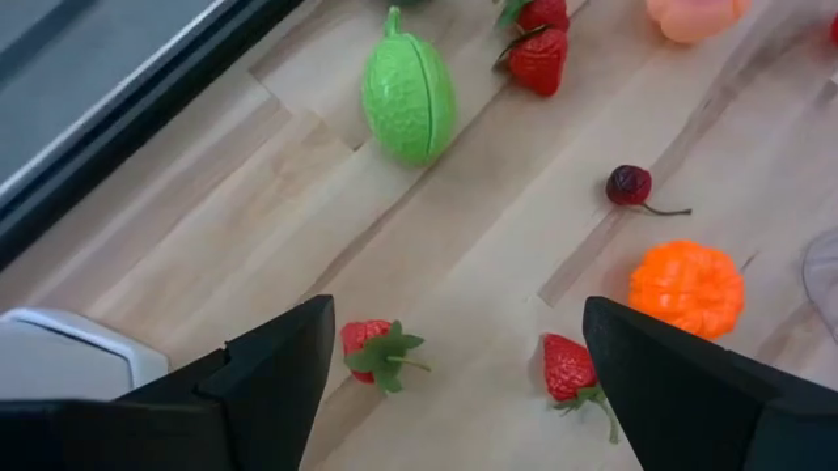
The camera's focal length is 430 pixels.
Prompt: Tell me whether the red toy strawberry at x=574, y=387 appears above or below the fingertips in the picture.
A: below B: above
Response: A

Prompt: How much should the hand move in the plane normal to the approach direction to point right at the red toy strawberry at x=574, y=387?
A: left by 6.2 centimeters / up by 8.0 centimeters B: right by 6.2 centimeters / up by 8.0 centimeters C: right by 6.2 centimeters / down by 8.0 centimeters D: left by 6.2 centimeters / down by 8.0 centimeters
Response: C

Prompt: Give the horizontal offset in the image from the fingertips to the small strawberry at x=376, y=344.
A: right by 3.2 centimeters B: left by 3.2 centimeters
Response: B

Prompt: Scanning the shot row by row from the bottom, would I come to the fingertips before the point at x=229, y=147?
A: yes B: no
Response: A

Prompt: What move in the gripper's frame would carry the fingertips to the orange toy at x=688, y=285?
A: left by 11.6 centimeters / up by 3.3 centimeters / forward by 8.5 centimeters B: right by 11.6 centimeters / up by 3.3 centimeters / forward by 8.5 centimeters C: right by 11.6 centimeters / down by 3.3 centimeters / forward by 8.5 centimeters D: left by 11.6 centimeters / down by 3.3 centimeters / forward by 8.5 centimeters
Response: C

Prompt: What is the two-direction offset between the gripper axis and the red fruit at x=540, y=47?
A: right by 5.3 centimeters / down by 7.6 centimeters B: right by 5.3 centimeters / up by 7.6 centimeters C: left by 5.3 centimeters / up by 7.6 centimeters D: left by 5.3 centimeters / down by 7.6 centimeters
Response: B

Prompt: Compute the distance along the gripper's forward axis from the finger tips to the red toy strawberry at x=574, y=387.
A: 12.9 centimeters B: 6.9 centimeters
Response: B

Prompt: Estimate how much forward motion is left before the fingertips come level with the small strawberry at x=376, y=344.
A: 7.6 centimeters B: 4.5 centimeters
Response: A

